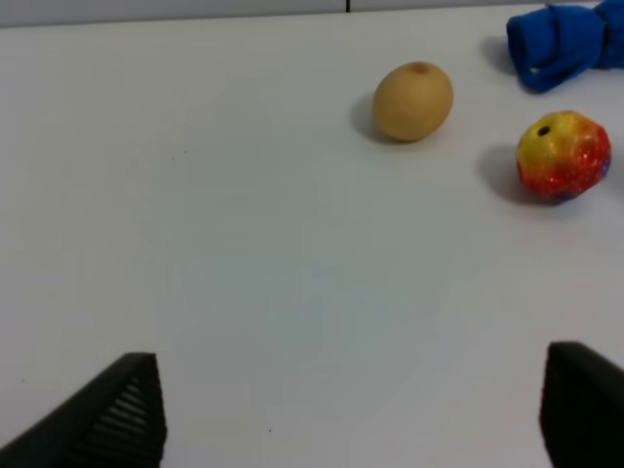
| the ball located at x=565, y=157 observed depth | 44 centimetres. |
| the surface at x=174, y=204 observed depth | 49 centimetres. |
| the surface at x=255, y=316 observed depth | 42 centimetres. |
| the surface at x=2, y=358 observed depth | 41 centimetres. |
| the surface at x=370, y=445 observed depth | 37 centimetres. |
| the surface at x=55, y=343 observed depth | 41 centimetres. |
